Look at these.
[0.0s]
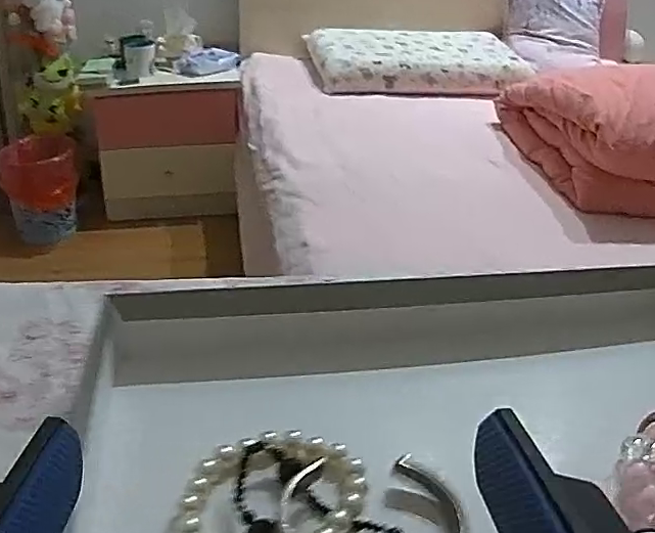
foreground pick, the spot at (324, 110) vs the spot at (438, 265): the spot at (438, 265)
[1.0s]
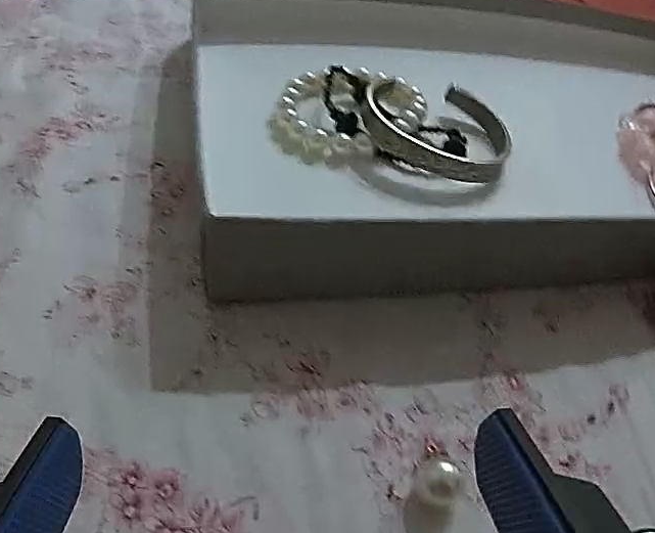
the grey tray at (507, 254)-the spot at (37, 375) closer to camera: the spot at (37, 375)
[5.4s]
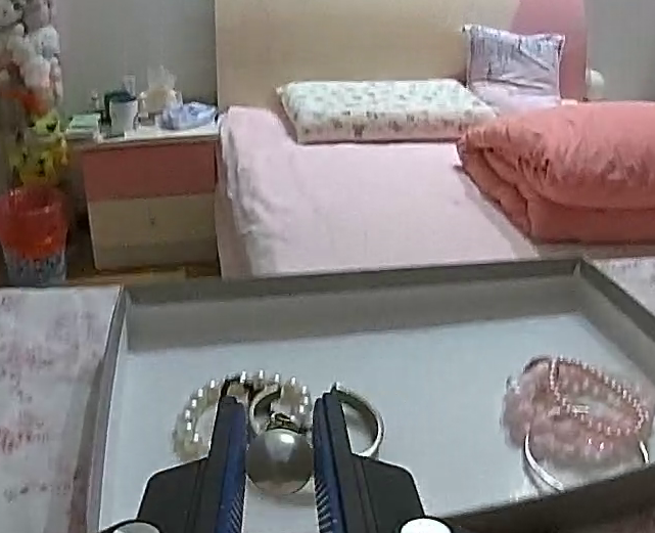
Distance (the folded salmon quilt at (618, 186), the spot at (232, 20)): 144.4 centimeters
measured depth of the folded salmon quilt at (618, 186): 123.6 centimeters
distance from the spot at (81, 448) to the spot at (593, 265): 36.0 centimeters
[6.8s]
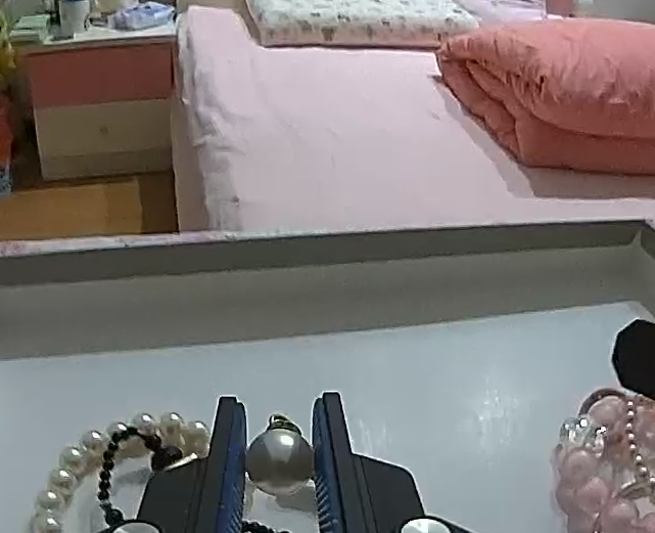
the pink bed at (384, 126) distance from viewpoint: 126.6 centimeters
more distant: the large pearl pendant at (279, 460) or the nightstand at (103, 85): the nightstand
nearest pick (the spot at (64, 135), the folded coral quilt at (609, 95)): the folded coral quilt at (609, 95)
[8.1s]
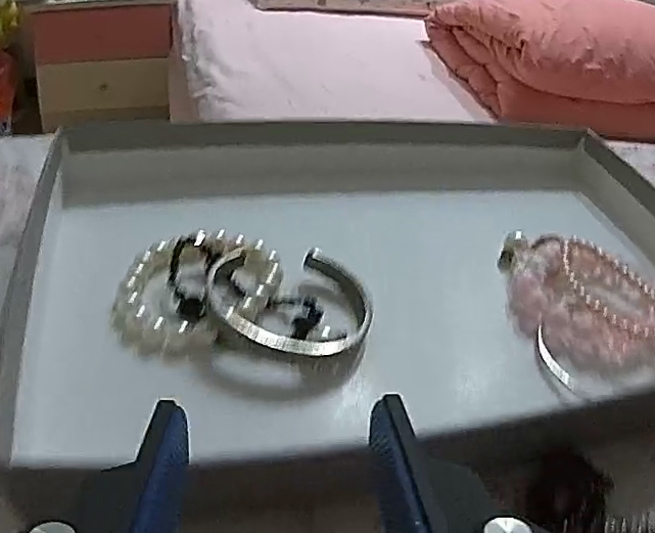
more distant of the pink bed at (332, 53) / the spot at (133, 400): the pink bed at (332, 53)
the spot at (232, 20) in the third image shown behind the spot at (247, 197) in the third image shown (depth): 56.0 centimeters
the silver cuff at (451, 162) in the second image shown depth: 24.4 centimeters
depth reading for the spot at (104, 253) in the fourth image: 24.5 centimeters
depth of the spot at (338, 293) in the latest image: 27.6 centimeters
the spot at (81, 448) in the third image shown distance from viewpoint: 29.5 centimeters
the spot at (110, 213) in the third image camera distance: 199.5 centimeters
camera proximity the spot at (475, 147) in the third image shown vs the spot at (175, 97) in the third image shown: the spot at (475, 147) in the third image shown
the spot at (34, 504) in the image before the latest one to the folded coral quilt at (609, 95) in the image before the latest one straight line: 117.6 centimeters
